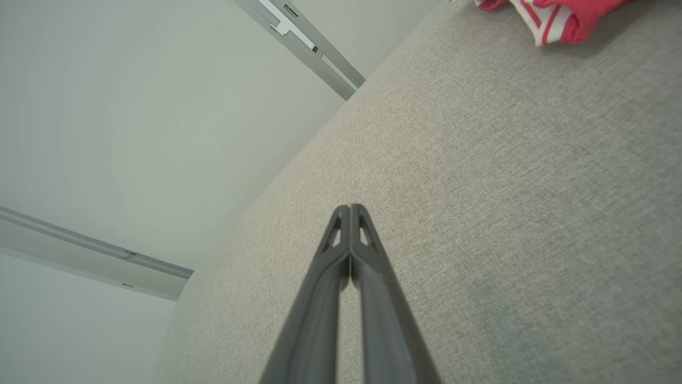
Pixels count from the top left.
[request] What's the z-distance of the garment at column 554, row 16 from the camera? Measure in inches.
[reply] 6.1 inches
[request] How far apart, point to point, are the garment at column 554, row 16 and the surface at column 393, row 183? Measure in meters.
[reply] 0.150 meters
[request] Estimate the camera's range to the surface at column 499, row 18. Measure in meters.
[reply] 0.225 meters
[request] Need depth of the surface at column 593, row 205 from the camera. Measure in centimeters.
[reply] 12.0 centimeters
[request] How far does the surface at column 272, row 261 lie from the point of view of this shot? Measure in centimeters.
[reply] 31.5 centimeters
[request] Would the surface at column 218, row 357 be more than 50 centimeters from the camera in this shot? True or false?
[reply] false
